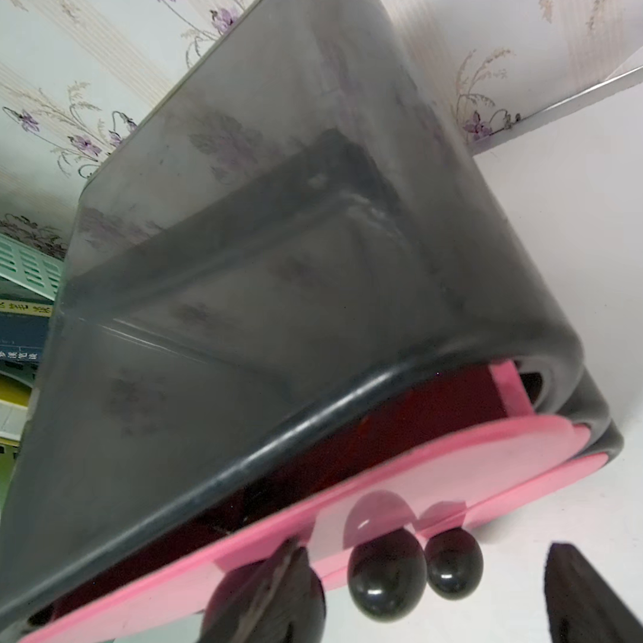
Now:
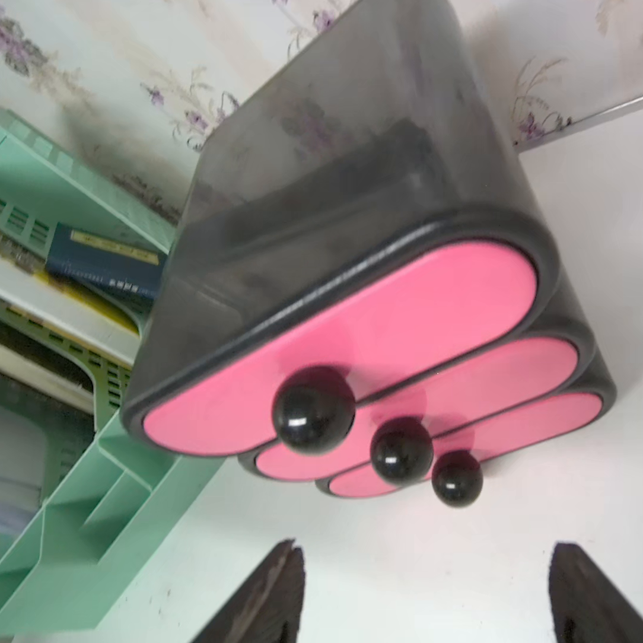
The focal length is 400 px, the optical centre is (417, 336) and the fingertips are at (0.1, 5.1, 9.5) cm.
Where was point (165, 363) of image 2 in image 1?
[32, 563]
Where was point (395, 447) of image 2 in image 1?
[380, 578]
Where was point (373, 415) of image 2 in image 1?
[348, 537]
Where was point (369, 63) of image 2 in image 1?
[285, 67]
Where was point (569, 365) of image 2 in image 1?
[580, 441]
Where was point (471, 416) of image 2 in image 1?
[463, 503]
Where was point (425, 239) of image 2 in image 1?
[392, 384]
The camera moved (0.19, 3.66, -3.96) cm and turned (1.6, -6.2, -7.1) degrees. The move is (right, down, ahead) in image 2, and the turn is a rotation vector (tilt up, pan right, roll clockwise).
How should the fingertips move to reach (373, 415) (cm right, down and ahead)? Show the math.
Match in image 1: (348, 537)
Lens distortion: small
Corrected for the turn = (348, 537) rotated by (-1.6, 6.2, 7.1) degrees = (366, 540)
Disparity in y = 540 - 415 = 125 px
Pixels from centre = 540 - 336 = 204 px
Depth = (focal length * move down - pixels from centre * move ahead) / disparity = (400 * 3.66 - 204 * (-3.96)) / 125 = (1464 - (-807.84)) / 125 = 2271.84 / 125 = 18.2 cm
Right of the camera ~ -2.0 cm
Down from the camera ~ 3.3 cm
From the fingertips = (right, down, depth) - fingertips = (-2.0, 3.3, 18.2) - (0.1, 5.1, 9.5) = (-2.1, -1.8, 8.7) cm
Between the fingers? no
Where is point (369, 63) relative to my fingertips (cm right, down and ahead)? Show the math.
Match in image 1: (285, 67)
Lens distortion: small, but non-square pixels can throw off triangulation
Estimated depth ~ 17.7 cm
Right of the camera ~ -2.2 cm
Down from the camera ~ -11.3 cm
From the fingertips = (right, down, depth) - fingertips = (-2.2, -11.3, 17.7) - (0.1, 5.1, 9.5) = (-2.3, -16.4, 8.2) cm
Between the fingers? no
